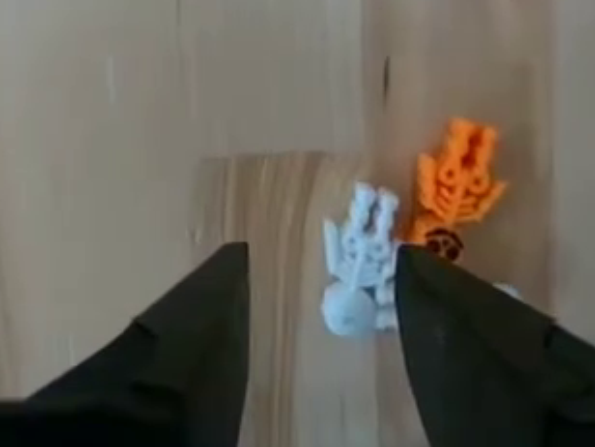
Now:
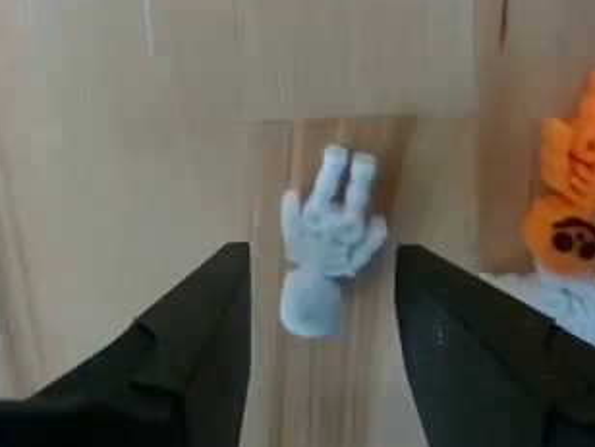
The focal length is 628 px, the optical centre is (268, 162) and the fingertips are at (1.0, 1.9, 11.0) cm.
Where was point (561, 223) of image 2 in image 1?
[431, 233]
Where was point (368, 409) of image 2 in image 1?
[292, 399]
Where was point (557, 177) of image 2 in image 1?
[427, 198]
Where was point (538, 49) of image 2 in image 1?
[411, 101]
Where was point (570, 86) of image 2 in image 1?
[436, 129]
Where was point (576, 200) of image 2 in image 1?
[442, 215]
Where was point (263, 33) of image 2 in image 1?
[203, 90]
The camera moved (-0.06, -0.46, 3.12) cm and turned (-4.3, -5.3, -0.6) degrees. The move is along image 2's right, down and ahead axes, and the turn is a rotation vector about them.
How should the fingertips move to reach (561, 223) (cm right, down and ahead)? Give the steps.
In image 1: (431, 233)
Lens distortion: small
With the camera's turn undone = (431, 233) rotated by (4.3, 5.3, 0.6) degrees = (493, 189)
Disparity in x = 493 - 561 = -68 px
Pixels from centre = 493 - 268 = 225 px
Depth = (focal length · move right - pixels from centre · move ahead) / disparity = (628 · (-0.06) - 225 · 3.12) / (-68) = (-37.68 - 702) / (-68) = -739.68 / (-68) = 10.9 cm
Right of the camera = (x - centre x) · depth / focal length = (561 - 268) · 10.9 / 628 = 5.1 cm
Down from the camera = (y - centre y) · depth / focal length = (223 - 162) · 10.9 / 628 = 1.1 cm
Offset = (right, down, depth) - fingertips = (5.1, 1.1, 10.9) - (1.0, 1.9, 11.0) = (4.1, -0.8, -0.1) cm
Between the fingers? maybe
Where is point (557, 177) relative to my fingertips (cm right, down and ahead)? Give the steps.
In image 1: (427, 198)
Lens distortion: small
With the camera's turn undone = (427, 198) rotated by (4.3, 5.3, 0.6) degrees = (490, 153)
Disparity in x = 490 - 557 = -67 px
Pixels from centre = 490 - 268 = 222 px
Depth = (focal length · move right - pixels from centre · move ahead) / disparity = (628 · (-0.06) - 222 · 3.12) / (-67) = (-37.68 - 692.64) / (-67) = -730.32 / (-67) = 10.9 cm
Right of the camera = (x - centre x) · depth / focal length = (557 - 268) · 10.9 / 628 = 5.0 cm
Down from the camera = (y - centre y) · depth / focal length = (177 - 162) · 10.9 / 628 = 0.3 cm
Offset = (right, down, depth) - fingertips = (5.0, 0.3, 10.9) - (1.0, 1.9, 11.0) = (4.0, -1.6, -0.1) cm
Between the fingers? maybe
